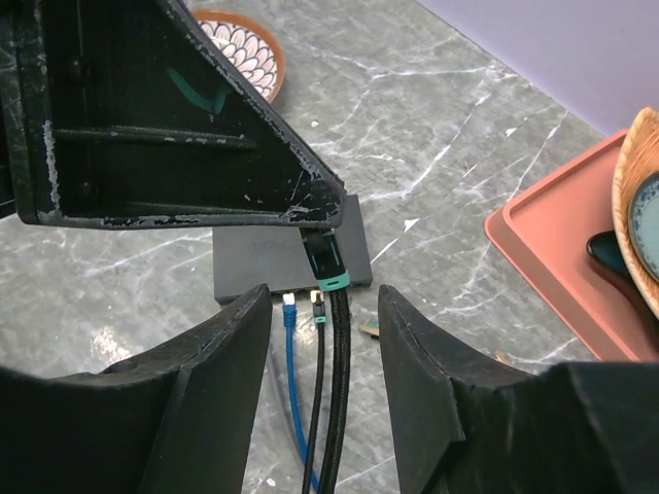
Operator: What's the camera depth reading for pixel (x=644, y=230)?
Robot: ~40.3 cm
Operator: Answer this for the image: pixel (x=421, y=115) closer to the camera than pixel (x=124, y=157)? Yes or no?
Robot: no
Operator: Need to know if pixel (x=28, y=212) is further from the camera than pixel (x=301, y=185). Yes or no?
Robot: no
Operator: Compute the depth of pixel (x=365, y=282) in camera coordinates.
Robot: ~41.4 cm
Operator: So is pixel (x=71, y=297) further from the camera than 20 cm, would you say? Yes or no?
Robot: yes
